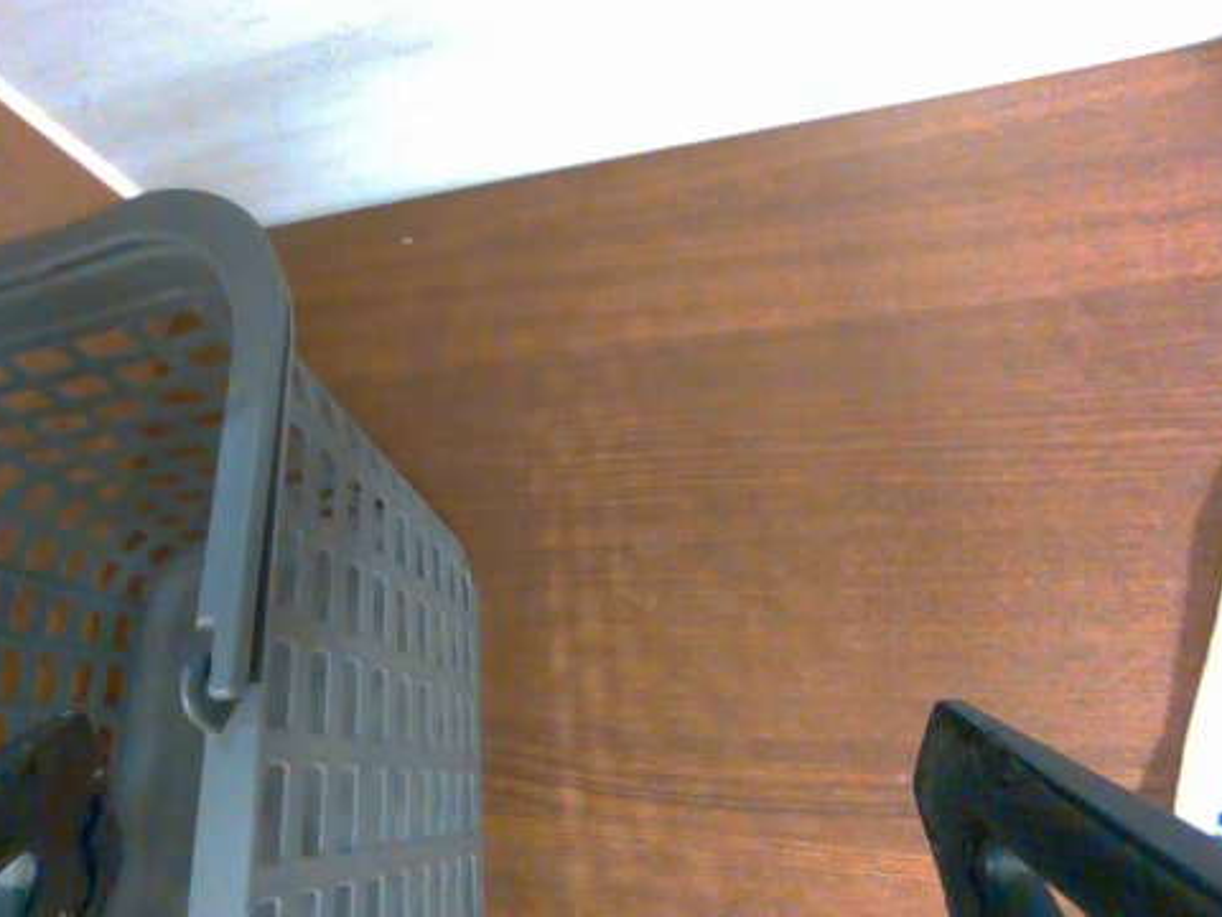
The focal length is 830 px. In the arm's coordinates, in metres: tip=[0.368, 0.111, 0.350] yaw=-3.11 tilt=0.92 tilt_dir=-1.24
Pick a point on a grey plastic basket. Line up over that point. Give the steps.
Grey plastic basket: at (52, 505)
Spot straight below the gripper: (776, 804)
Gap right in the picture: about -0.348 m
Gap up in the picture: about 0.144 m
Picture right, in the arm's axes = (cos(yaw), sin(yaw)) = (cos(-3.11), sin(-3.11)) = (-1.000, -0.032)
Picture up, in the arm's axes = (-sin(yaw), cos(yaw)) = (0.032, -1.000)
Move = gap right * picture right + gap up * picture up = -0.348 * (-1.000, -0.032) + 0.144 * (0.032, -1.000) = (0.353, -0.133) m
Target = tip + move = (0.368, 0.111) + (0.353, -0.133) = (0.721, -0.022) m
Distance to move = sqrt(0.353^2 + (-0.133)^2) = 0.377 m
Lined up already (within 0.02 m)? 0.377 >= 0.02, so no
